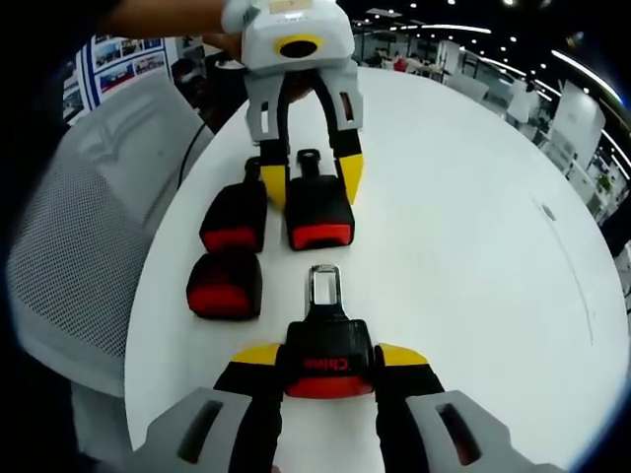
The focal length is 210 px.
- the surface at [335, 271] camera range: 15.7 cm
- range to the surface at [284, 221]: 19.6 cm
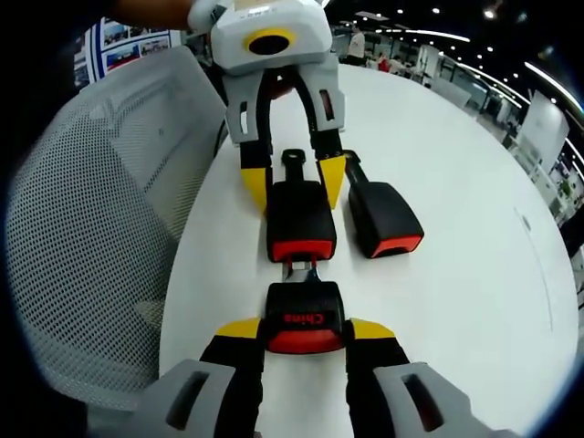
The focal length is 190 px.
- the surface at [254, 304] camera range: 13.7 cm
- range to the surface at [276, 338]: 9.8 cm
